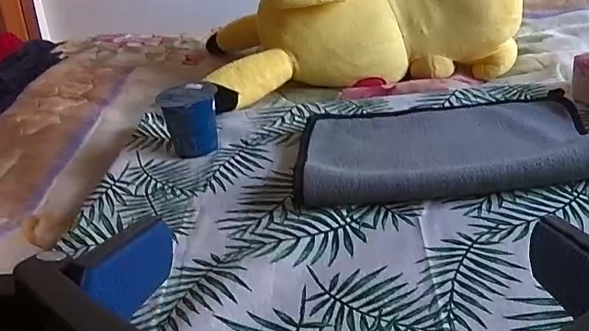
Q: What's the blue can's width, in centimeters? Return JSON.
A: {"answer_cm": 5.3}
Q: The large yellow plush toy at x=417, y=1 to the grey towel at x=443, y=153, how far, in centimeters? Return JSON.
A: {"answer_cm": 29.9}
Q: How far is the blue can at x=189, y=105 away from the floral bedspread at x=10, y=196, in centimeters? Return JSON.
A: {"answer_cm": 23.1}
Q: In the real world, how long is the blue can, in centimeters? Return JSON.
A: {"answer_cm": 7.9}
